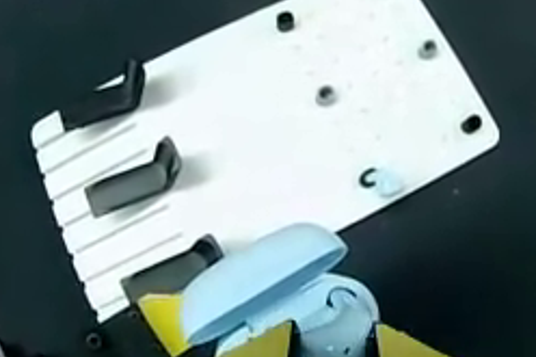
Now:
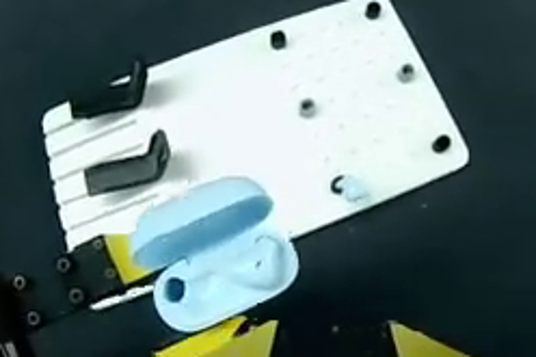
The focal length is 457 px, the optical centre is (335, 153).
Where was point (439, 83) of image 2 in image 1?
[463, 58]
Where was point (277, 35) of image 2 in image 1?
[284, 16]
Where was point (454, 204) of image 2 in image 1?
[487, 187]
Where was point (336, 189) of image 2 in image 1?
[366, 183]
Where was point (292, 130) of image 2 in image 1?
[311, 122]
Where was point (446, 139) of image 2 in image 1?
[476, 119]
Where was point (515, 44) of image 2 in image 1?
[534, 11]
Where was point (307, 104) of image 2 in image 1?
[325, 92]
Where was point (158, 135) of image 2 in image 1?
[165, 143]
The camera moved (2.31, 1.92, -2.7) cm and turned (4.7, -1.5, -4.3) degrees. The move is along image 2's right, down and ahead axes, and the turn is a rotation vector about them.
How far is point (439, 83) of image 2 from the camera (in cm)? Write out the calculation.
In image 1: (463, 58)
Lens distortion: too large to triangulate
Depth by eye ≈ 35.3 cm
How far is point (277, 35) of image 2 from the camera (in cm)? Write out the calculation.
In image 1: (284, 16)
Lens distortion: small
Without the rotation = (284, 16) rotated by (-4.7, 1.5, 4.3) degrees = (306, 53)
Shift in x = 306 − 277 = 29 px
Pixels from centre = 306 − 335 = -29 px
Depth = (focal length × move right − pixels from centre × move ahead) / shift = (457 × 2.31 − (-29) × (-2.7)) / 29 = (1055.67 − 78.3) / 29 = 977.37 / 29 = 33.7 cm
